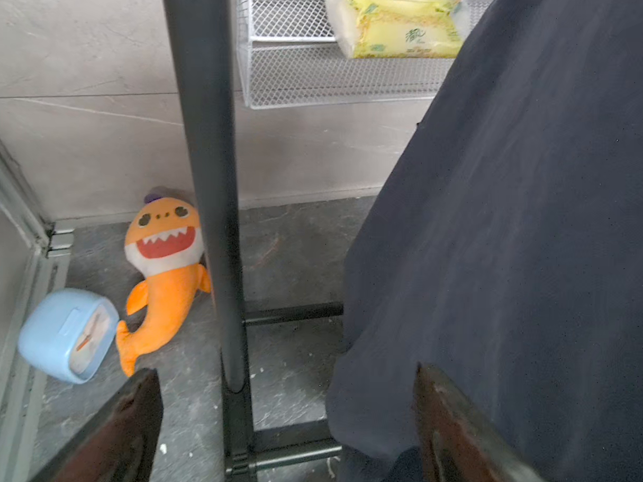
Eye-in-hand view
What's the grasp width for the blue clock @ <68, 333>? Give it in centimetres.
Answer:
10.7 cm
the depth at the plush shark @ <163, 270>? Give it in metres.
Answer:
0.503 m
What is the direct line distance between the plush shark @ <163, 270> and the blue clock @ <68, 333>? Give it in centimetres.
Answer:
13.0 cm
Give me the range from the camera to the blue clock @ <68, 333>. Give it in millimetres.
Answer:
415 mm
